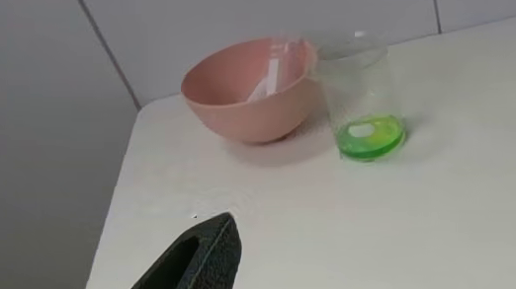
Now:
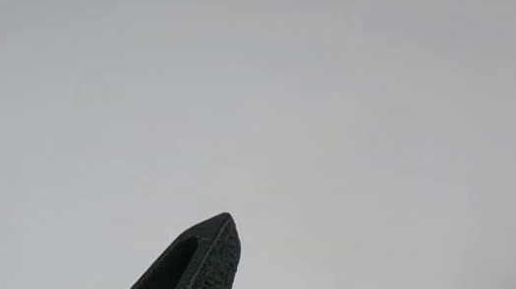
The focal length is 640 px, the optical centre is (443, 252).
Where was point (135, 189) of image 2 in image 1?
out of view
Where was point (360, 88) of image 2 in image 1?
out of view
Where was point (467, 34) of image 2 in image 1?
[436, 243]
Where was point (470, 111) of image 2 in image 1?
out of view
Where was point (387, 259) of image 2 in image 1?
out of view
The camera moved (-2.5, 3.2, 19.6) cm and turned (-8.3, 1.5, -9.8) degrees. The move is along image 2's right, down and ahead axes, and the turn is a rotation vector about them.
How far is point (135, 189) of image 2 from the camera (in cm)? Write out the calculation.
Match in image 1: out of view, so can't triangulate
Depth by eye ~ 29.1 cm
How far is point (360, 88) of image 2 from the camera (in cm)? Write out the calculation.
Match in image 1: out of view, so can't triangulate
Depth by eye ~ 33.0 cm
